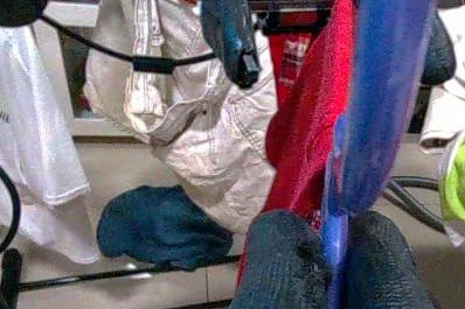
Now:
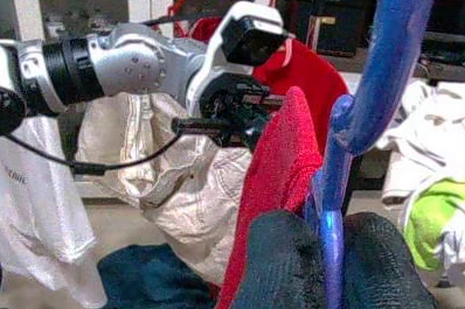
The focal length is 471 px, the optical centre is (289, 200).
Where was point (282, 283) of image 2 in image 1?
on the gripper
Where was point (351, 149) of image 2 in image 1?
on the gripper
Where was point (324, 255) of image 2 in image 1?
on the gripper
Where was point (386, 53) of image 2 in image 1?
on the gripper
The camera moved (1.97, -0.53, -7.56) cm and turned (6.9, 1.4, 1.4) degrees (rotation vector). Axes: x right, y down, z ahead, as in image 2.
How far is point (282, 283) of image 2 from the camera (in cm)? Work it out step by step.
Match in image 1: it moves with the camera, so can't triangulate
Depth by eye ≈ 6.8 cm
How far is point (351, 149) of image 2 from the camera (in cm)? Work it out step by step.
Match in image 1: it moves with the camera, so can't triangulate
Depth by eye ≈ 6.6 cm
